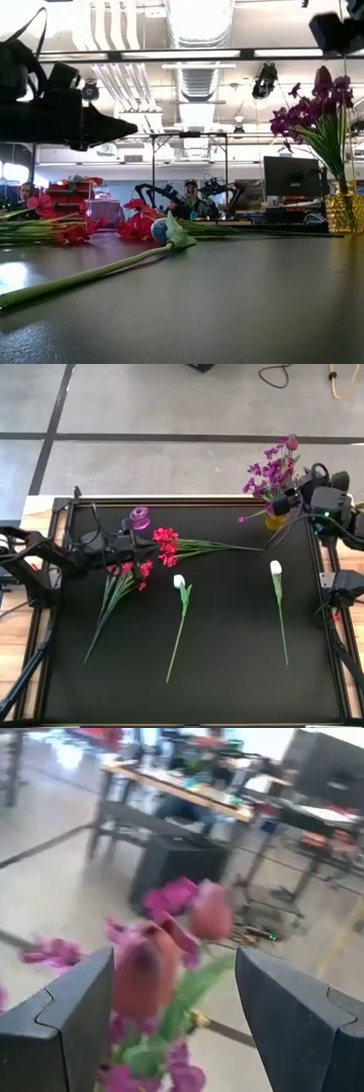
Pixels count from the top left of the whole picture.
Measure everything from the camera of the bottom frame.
I'm trying to tell which is farther from the camera, the surface at (237, 880) or the surface at (38, 840).
The surface at (237, 880).
distance camera the surface at (230, 774)
Report lengths in cm. Round it. Spell it out.
Two hundred seventy-seven centimetres.
Say which is nearer to the lens: the surface at (99, 849) or the surface at (341, 897).
The surface at (99, 849).
Along the optical axis, what's the offset from the surface at (310, 1072) to the surface at (204, 879)? Report lengths in cm. Round it. Spell it out.
Two hundred forty centimetres.
